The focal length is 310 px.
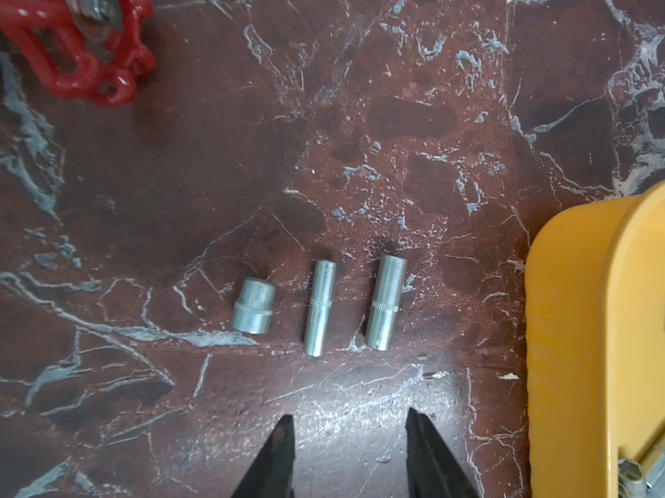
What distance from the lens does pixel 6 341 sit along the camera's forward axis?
15.1 centimetres

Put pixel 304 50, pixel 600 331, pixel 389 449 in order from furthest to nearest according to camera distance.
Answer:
pixel 389 449 > pixel 304 50 > pixel 600 331

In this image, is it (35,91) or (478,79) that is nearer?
(35,91)

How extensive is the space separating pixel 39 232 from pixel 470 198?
218 mm

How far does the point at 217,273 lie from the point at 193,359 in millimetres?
43

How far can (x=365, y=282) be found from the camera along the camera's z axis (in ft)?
0.576

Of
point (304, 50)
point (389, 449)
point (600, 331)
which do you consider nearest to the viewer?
point (600, 331)

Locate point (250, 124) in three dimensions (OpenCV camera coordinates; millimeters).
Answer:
(-41, -59, 161)

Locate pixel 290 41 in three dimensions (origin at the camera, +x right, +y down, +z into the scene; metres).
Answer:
(-0.021, -0.099, 0.162)

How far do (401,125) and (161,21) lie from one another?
0.125 meters

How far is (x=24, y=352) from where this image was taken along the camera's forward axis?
0.152 metres

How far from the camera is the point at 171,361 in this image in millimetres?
162

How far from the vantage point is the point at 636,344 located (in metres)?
0.207

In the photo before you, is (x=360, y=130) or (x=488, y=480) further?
(x=488, y=480)

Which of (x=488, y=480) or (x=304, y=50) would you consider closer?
(x=304, y=50)

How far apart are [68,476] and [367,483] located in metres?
0.152

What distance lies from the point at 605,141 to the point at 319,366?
228 mm

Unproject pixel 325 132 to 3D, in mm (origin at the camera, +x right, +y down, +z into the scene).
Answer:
(-3, -58, 167)

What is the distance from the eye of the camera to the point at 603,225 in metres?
0.138

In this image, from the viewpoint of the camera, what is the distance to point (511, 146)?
0.186m

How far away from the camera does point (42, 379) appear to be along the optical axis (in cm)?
15.4

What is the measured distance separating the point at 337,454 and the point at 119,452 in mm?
110

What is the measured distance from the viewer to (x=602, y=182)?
19.8 centimetres
